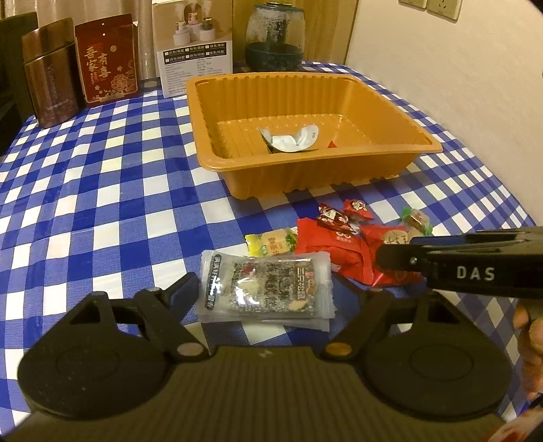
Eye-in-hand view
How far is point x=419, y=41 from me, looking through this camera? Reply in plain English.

Point x=419, y=41 is at a depth of 39.3 centimeters.

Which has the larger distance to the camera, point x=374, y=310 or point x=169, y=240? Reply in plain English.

Between point x=169, y=240 and point x=374, y=310, the one that lies farther from the camera is point x=169, y=240.

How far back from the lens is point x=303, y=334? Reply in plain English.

The range from the camera to point x=303, y=334 is 16.3 centimeters.

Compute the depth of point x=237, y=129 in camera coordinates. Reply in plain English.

Point x=237, y=129 appears at a camera distance of 32.7 centimeters.

